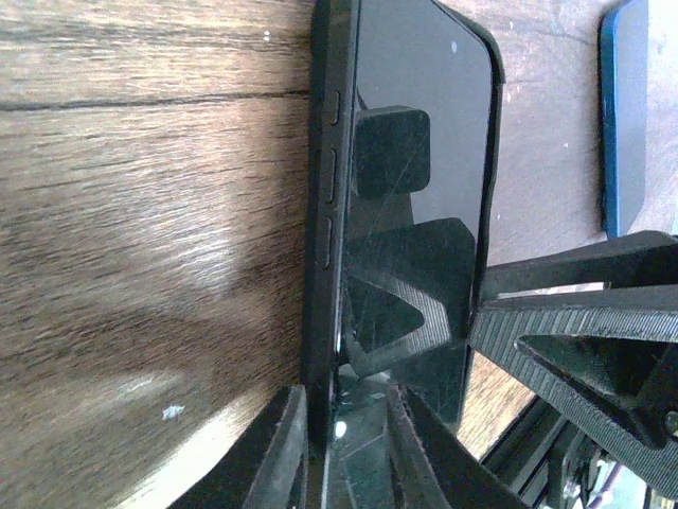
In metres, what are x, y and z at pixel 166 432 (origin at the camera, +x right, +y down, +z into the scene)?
(-0.039, 0.038, 0.091)

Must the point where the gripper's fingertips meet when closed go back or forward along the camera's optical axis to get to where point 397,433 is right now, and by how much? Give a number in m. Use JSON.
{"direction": "back", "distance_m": 0.020}

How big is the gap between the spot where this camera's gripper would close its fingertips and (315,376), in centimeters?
1.2

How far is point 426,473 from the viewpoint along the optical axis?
5.7cm

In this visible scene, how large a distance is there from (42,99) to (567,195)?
0.799 feet

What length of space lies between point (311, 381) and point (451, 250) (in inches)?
2.47

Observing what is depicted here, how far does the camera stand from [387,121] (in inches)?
4.20

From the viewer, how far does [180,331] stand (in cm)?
9.0

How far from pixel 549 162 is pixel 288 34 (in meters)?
0.164

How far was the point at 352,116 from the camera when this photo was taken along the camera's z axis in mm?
98

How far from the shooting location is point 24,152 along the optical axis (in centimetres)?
6.7

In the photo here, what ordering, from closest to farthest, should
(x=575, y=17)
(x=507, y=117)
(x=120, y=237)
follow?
(x=120, y=237) < (x=507, y=117) < (x=575, y=17)

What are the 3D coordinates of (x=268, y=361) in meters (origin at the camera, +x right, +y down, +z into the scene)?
(-0.019, 0.027, 0.107)

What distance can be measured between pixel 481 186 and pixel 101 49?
0.381 ft

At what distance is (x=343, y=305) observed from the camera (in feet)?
0.336

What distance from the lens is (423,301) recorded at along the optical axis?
0.413 ft

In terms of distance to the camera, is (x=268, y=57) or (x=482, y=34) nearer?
(x=268, y=57)

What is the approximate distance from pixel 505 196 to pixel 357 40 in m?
0.113

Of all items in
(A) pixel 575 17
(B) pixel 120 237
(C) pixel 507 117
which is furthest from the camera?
(A) pixel 575 17

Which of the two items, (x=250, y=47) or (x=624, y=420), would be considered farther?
(x=624, y=420)

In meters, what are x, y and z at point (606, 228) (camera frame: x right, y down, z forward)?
(0.184, -0.021, 0.288)

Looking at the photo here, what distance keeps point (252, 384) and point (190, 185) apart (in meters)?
0.052

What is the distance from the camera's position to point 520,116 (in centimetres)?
18.1

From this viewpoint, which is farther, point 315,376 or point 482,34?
point 482,34

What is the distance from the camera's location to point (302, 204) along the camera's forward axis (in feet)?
0.351

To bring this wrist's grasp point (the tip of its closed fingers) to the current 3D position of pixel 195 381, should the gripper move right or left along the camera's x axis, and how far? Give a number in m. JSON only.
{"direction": "left", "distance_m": 0.034}

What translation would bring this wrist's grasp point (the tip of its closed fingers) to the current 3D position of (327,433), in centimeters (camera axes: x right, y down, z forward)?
(-0.4, 0.9, 0.8)
